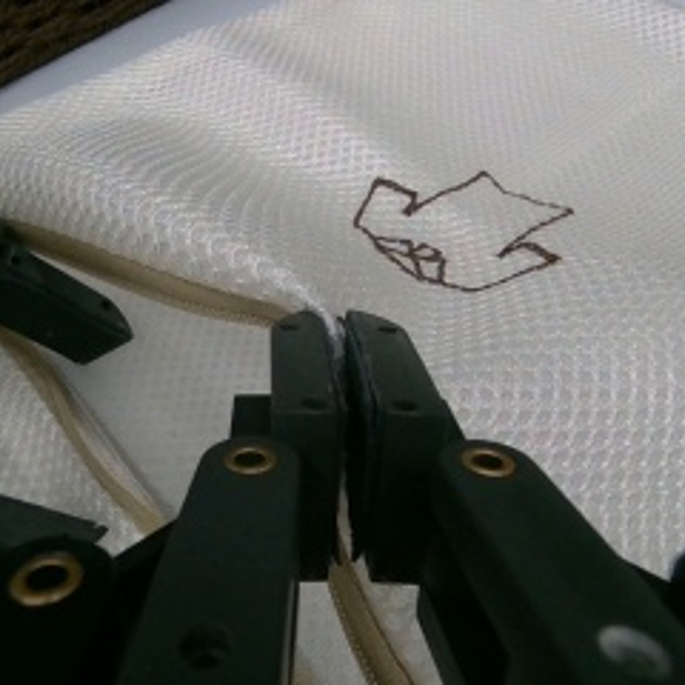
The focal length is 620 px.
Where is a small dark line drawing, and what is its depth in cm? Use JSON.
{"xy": [458, 235], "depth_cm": 20.7}
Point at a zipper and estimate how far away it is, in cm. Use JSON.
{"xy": [107, 460], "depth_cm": 16.7}
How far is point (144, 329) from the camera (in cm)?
17.0
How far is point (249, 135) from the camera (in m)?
0.227
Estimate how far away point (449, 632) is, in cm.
6.9
